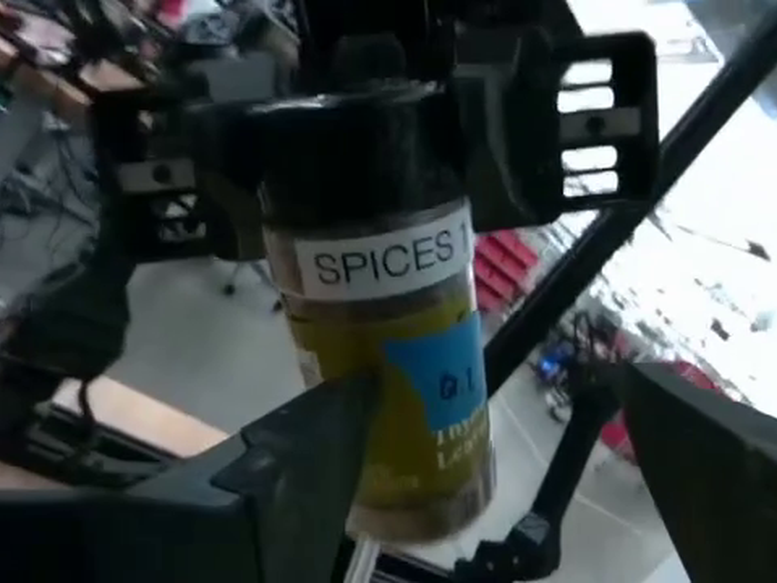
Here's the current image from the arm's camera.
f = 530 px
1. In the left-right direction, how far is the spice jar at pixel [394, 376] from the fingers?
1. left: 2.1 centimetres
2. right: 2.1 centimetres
1
